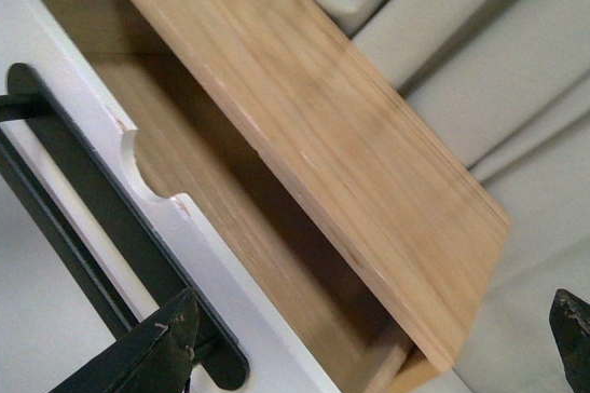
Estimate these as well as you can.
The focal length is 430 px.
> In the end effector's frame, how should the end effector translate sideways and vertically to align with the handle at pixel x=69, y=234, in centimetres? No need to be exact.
13 centimetres left, 4 centimetres down
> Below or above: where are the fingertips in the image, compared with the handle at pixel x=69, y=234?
below
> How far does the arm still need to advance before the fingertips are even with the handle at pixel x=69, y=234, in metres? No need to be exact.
0.08 metres
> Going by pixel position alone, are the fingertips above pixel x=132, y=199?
no
